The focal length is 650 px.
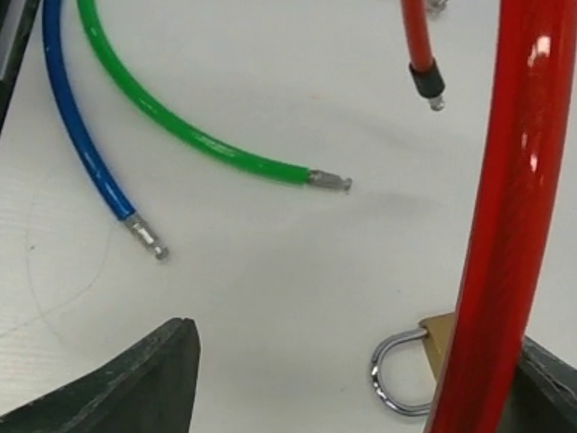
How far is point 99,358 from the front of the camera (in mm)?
371

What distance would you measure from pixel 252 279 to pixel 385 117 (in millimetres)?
185

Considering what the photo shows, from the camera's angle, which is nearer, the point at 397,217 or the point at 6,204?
the point at 6,204

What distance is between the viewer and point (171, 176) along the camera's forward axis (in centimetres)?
44.1

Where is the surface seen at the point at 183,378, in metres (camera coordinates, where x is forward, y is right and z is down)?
(0.129, -0.021, 0.032)

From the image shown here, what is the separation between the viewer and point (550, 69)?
9.1cm

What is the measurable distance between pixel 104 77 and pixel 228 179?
0.111 meters

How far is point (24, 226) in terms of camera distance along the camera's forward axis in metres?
0.397

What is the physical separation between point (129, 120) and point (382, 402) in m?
0.252

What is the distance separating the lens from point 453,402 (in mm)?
108

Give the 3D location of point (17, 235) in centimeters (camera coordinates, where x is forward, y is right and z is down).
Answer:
(39.4, -15.8, 1.2)

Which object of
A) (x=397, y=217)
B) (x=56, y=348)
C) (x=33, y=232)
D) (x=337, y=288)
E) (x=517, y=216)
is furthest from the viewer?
(x=397, y=217)

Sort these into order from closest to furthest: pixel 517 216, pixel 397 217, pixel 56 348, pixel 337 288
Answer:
pixel 517 216
pixel 56 348
pixel 337 288
pixel 397 217

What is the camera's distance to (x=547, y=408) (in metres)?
0.089

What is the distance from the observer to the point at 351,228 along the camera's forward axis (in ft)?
1.508

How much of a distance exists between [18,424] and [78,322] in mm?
304

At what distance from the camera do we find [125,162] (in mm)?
436

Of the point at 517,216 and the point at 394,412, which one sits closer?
the point at 517,216

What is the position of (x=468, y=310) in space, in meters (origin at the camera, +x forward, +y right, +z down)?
(0.103, 0.030, 0.015)

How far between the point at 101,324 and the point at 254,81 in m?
0.219

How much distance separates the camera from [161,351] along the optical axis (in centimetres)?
11.7

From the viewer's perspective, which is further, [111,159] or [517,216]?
[111,159]

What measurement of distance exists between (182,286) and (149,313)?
2.6 centimetres
